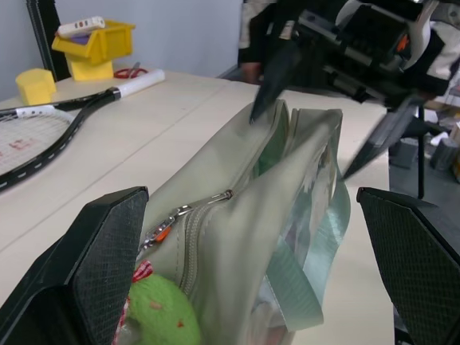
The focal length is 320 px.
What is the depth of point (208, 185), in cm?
17.6
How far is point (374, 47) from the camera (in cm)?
19.0
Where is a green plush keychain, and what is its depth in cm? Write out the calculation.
Location: (160, 307)
Edges: (134, 319), (197, 326)
Apparent size = √((197 − 134)² + (326 − 319)²) = 63 px
Actual size ≈ 2.5 cm
Distance = focal length × actual size / apparent size = 320 × 2.5 / 63 = 12.7 cm
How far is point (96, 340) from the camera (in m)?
0.065
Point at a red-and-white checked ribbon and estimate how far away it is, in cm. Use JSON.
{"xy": [144, 270], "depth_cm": 13.2}
